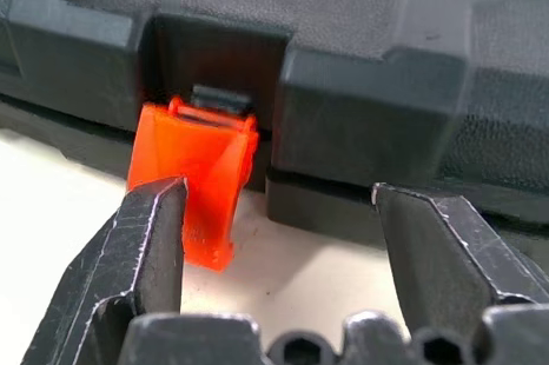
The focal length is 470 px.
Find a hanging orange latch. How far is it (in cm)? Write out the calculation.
Pixel: (198, 177)
Edges: (128, 168), (240, 194)
Size in the image = √((240 - 128)² + (194 - 168)²) = 115 px
Actual size ≈ 3.0 cm
Distance from the camera = focal length · actual size / size in the image = 470 · 3.0 / 115 = 12.3 cm
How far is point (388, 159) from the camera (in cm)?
10.2
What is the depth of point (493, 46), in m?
0.096
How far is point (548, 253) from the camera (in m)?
0.114
